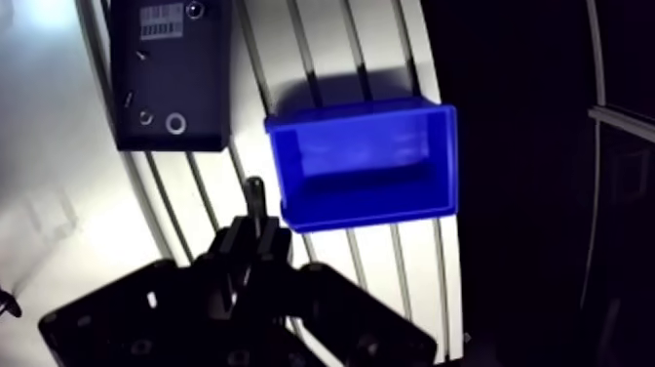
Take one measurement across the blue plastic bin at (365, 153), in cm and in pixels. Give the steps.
Physical size: about 16.9 cm
Edges: (278, 174), (456, 153)
Apparent size = sqrt((456 - 278)^2 + (174 - 153)^2) = 179 px
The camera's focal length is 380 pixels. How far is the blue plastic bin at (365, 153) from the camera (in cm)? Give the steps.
Distance = focal length * physical size / apparent size = 380 * 16.9 / 179 = 35.9 cm
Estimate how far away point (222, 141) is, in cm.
35.3
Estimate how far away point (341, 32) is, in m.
0.342
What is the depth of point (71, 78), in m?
0.342
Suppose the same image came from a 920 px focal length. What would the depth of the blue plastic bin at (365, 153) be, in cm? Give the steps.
Distance = focal length * physical size / apparent size = 920 * 16.9 / 179 = 86.9 cm
